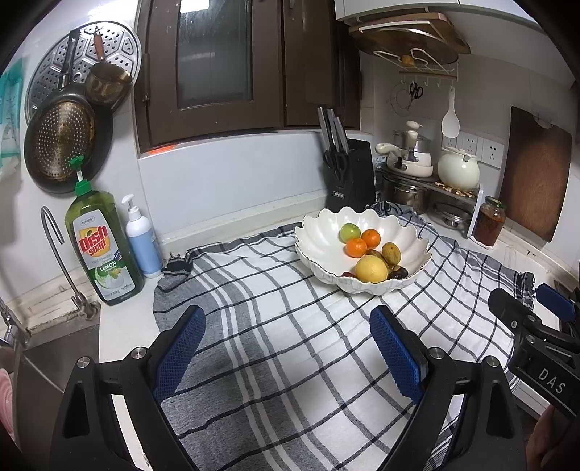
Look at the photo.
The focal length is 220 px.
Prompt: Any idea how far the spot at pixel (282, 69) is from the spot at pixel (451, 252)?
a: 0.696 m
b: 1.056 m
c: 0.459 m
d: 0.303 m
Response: a

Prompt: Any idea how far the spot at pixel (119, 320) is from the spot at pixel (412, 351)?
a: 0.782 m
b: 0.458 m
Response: b

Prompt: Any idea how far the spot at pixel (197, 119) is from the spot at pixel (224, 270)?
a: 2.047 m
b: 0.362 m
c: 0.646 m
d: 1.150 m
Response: b

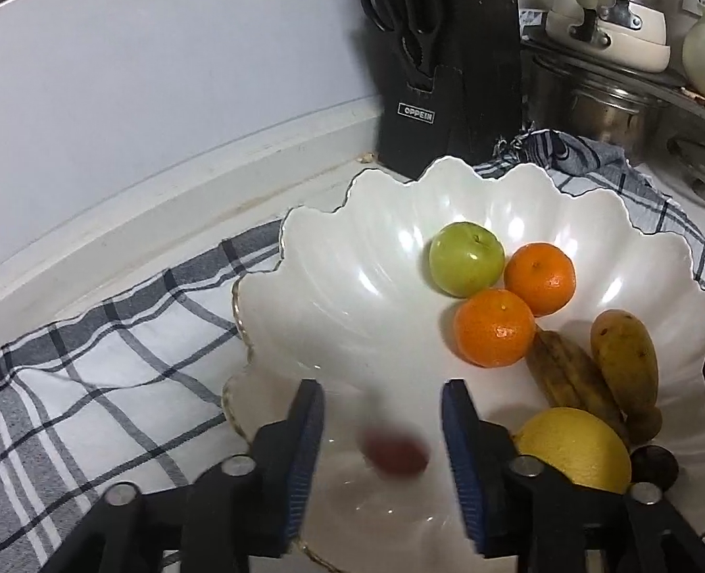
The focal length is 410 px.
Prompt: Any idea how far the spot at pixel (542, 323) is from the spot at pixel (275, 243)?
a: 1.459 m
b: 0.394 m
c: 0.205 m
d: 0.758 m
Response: c

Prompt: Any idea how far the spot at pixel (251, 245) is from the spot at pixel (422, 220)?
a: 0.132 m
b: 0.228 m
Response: a

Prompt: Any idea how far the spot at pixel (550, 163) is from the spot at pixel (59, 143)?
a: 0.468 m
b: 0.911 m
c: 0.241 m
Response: a

